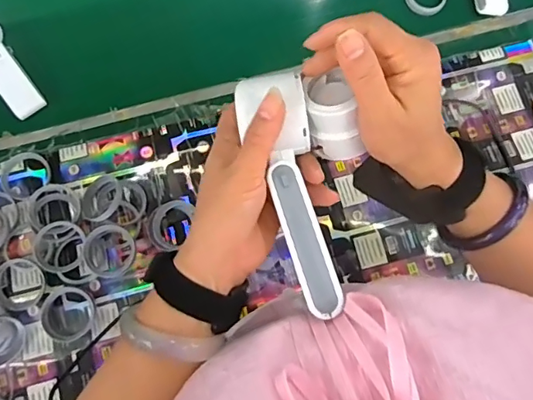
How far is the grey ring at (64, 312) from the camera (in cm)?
58.3
